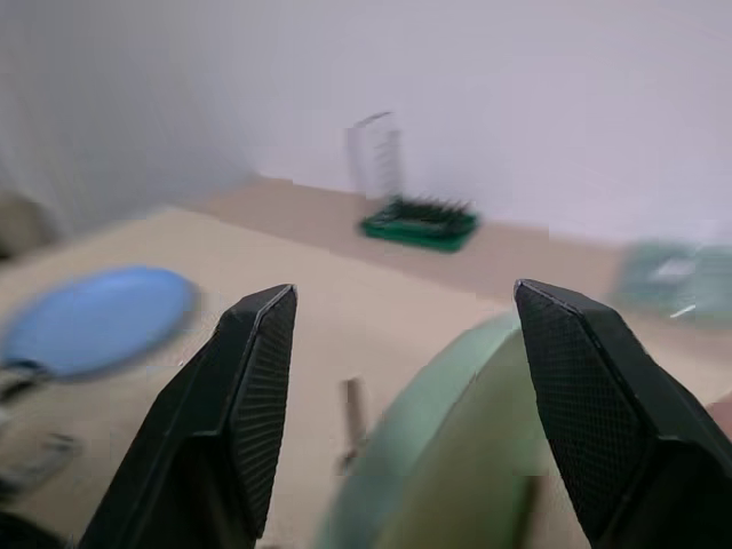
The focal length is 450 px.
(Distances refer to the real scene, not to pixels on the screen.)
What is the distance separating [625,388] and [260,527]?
58 millimetres

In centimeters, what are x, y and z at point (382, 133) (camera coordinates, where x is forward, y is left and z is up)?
(66.7, -3.3, 20.9)

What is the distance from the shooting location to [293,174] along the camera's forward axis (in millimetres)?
826

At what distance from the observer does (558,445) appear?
0.080 meters

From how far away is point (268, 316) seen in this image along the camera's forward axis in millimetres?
78

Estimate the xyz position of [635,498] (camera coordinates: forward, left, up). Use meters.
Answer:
(0.060, -0.037, -0.030)

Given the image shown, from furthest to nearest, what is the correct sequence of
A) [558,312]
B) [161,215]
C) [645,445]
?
[161,215] → [558,312] → [645,445]

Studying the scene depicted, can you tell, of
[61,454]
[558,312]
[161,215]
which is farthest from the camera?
[161,215]

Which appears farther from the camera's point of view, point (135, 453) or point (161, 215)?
point (161, 215)

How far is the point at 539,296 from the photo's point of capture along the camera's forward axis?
90 millimetres

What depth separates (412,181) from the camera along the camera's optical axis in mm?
687

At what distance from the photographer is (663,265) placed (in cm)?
45.7

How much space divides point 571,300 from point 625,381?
0.069ft

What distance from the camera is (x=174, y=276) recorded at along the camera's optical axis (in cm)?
59.6

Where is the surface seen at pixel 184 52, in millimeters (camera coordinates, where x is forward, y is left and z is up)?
(835, 328, 415)

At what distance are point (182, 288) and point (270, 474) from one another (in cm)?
53.6

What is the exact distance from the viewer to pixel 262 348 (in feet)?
0.242

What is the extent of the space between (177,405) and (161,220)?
0.867 meters

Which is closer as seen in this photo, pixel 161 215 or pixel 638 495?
pixel 638 495

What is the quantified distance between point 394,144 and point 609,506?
2.141 feet

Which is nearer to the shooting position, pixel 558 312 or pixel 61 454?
pixel 558 312

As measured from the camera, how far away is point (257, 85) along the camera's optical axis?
2.590ft
